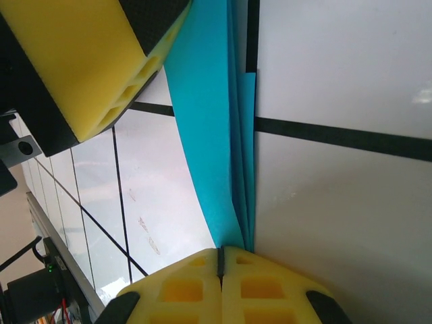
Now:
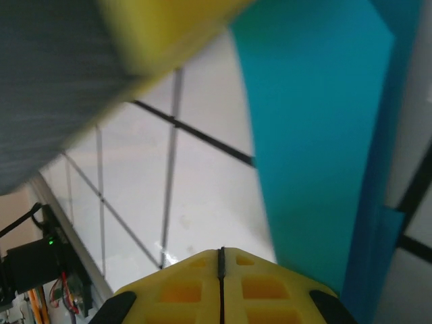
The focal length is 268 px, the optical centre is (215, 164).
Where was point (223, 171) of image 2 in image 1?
[145, 129]
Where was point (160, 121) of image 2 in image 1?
hidden
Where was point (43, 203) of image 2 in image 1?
[45, 236]
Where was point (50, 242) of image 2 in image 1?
[50, 270]
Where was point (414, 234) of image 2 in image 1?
[261, 113]
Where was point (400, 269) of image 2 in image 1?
[263, 152]
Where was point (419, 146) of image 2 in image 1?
[244, 32]
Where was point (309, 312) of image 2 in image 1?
on the gripper
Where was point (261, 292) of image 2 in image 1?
on the gripper
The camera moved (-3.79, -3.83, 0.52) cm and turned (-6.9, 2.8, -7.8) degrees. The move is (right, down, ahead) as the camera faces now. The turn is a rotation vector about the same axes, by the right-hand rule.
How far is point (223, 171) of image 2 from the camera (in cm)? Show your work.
Same point in image 1: (145, 129)
Lens distortion: small
Without the rotation = (145, 129) rotated by (6.9, -2.8, 7.8) degrees = (137, 84)
Parallax in y = 84 − 171 = -87 px
Pixels from centre = 84 − 164 = -80 px
Depth = (focal length × move down − pixels from centre × move ahead) / parallax = (268 × (-3.83) − (-80) × 0.52) / (-87) = (-1026.44 − (-41.6)) / (-87) = -984.84 / (-87) = 11.3 cm
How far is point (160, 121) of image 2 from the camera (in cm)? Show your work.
Same point in image 1: hidden, so can't triangulate
Depth by eye ≈ 14.2 cm
